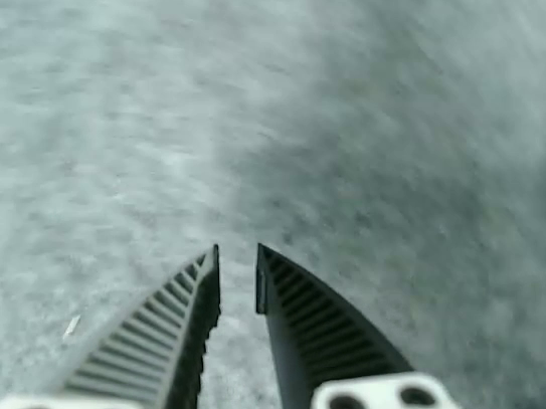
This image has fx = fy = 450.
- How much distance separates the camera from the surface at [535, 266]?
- 152 mm
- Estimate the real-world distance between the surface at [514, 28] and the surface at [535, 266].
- 79 mm
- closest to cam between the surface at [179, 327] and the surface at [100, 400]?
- the surface at [100, 400]
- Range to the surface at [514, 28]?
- 150 mm
